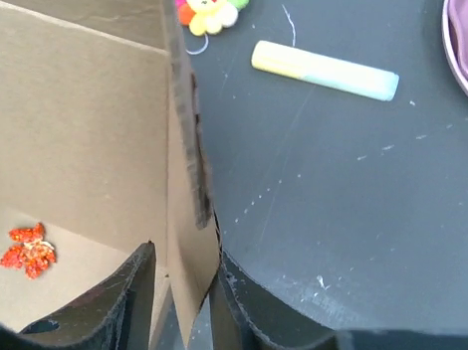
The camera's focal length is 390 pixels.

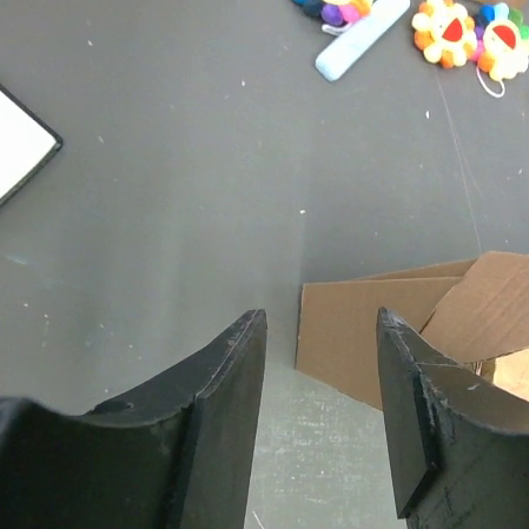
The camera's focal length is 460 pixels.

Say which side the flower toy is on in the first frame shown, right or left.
left

